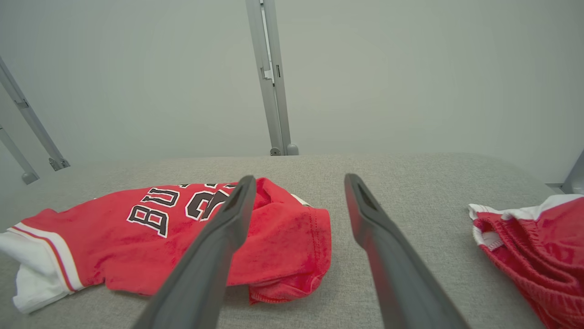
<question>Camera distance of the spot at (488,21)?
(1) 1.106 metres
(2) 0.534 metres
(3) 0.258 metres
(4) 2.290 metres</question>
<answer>2</answer>
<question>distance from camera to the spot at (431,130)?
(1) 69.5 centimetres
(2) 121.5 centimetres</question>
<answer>1</answer>
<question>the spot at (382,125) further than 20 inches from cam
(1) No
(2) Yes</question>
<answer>2</answer>
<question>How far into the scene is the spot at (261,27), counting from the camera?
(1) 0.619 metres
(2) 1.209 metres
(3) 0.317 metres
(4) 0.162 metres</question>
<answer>1</answer>
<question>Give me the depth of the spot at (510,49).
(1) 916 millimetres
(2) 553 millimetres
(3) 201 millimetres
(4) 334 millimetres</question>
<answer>2</answer>
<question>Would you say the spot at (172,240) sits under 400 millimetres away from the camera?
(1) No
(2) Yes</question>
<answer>2</answer>
